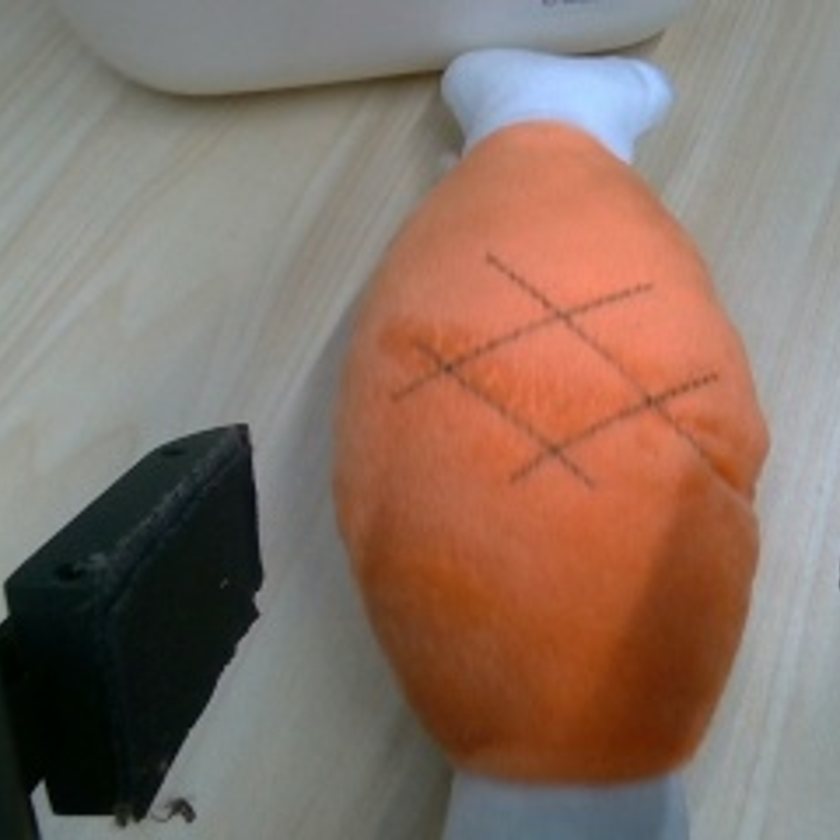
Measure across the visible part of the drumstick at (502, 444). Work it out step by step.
Real size ≈ 7.7 cm
Opposite edges: (337, 444), (768, 444)
Size in the image = 768 - 337 = 431 px
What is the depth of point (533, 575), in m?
0.12
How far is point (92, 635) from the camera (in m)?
0.06
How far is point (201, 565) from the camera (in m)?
0.08
